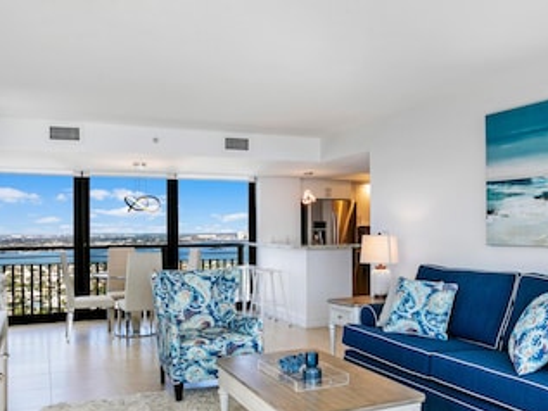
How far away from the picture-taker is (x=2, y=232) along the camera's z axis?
7141mm

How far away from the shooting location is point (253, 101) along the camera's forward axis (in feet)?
15.9

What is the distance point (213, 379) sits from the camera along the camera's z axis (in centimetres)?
388

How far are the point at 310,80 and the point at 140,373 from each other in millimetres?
2834

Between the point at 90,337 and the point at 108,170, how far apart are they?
91.7 inches

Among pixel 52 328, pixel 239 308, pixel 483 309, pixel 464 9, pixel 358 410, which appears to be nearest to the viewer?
pixel 358 410

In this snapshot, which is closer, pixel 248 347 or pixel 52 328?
pixel 248 347

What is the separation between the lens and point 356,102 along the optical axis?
16.1 ft

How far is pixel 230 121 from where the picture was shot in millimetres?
5684

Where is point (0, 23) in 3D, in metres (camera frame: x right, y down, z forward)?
(-1.52, -1.01, 3.08)

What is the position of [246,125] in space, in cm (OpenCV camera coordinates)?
(-29, -87, 589)

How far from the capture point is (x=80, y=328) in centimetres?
676

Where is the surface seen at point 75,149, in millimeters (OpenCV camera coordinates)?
(-2085, -580, 5699)

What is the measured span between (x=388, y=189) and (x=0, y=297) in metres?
3.78

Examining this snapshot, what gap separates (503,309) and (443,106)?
1.93 m

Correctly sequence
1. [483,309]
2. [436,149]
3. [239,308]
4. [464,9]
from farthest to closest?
[239,308] > [436,149] > [483,309] > [464,9]

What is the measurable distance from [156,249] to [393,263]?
4006 mm

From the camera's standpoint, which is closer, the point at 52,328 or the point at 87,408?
the point at 87,408

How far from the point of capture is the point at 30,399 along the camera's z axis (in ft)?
12.7

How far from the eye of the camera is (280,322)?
7.22 m

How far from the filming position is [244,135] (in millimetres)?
6351

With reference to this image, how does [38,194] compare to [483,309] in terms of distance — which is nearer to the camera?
[483,309]

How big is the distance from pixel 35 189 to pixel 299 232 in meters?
3.85
